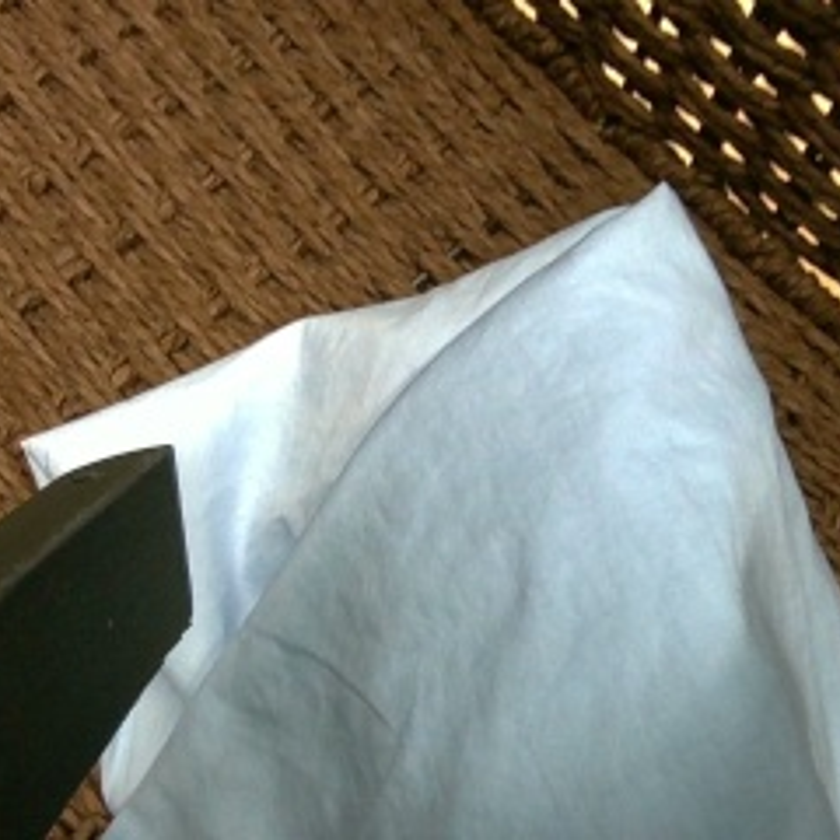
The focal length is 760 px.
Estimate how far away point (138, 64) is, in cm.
18.8
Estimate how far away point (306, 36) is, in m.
0.20
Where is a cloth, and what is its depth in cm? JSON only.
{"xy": [519, 642], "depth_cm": 10.2}
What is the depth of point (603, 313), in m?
0.12
